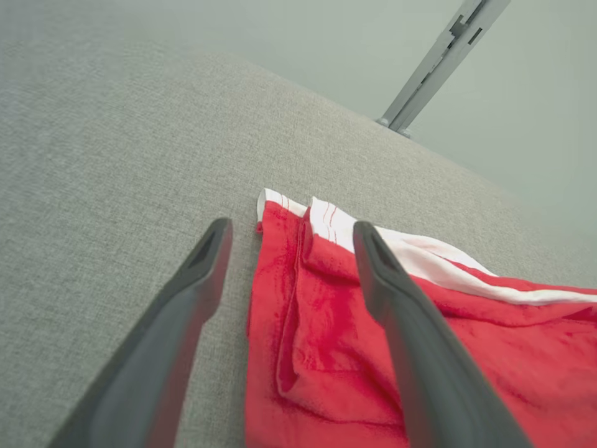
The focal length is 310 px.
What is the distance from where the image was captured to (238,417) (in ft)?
0.442

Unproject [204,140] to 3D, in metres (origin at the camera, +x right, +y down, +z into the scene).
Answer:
(-0.071, -0.063, 0.223)

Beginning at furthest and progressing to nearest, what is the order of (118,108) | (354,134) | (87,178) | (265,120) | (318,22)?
(318,22), (354,134), (265,120), (118,108), (87,178)

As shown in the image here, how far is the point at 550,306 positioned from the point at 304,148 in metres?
0.227

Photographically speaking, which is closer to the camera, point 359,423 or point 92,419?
point 92,419

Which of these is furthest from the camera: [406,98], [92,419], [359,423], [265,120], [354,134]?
[406,98]

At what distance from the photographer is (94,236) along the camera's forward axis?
0.149 metres

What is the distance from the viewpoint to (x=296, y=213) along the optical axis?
0.648 feet

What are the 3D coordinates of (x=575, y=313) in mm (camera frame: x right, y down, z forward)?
(214, 69, 237)

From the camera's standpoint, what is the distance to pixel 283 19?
63.8cm

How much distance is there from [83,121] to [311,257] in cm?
17.4

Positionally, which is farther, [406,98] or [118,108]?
[406,98]

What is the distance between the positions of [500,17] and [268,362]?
79.9 cm

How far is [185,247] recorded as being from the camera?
0.545 feet

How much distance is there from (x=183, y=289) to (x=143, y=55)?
28.3cm

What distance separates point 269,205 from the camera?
0.190 m

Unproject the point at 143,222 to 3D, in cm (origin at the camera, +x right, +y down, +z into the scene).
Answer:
(-8.6, -0.1, 16.4)

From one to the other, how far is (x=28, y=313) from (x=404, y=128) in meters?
0.838

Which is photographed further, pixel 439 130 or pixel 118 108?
pixel 439 130

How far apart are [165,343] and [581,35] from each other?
0.924 m

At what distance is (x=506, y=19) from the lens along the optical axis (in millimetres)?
609

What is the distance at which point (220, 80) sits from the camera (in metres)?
0.291

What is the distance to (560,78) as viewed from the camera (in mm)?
672
